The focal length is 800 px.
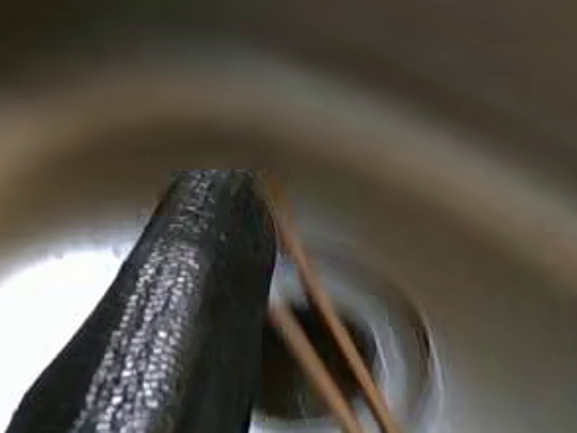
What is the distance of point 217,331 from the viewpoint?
0.072 meters

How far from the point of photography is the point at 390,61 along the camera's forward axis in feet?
1.193

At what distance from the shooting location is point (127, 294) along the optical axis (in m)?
0.071

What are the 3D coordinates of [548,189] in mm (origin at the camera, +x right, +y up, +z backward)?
(116, 12, -348)

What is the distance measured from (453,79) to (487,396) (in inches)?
5.38

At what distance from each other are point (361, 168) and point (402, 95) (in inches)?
1.56

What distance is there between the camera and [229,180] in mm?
91

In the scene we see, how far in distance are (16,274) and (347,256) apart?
13.6 centimetres

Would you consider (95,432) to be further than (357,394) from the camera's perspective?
No

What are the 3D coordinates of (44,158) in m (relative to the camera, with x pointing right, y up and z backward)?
(-0.108, 0.027, -0.364)

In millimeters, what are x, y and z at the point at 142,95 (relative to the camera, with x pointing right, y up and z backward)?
(-69, 58, -381)

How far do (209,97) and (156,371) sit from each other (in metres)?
0.328

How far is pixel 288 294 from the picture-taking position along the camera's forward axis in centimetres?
34.0

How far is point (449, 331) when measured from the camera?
33.1 centimetres

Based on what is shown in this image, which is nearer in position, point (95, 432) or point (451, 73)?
point (95, 432)

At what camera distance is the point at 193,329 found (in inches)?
2.69

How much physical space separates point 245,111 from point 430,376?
15.1 centimetres

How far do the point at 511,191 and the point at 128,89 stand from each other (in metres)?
0.184

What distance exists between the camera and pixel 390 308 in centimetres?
33.7

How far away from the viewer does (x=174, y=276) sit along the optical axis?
2.85 inches
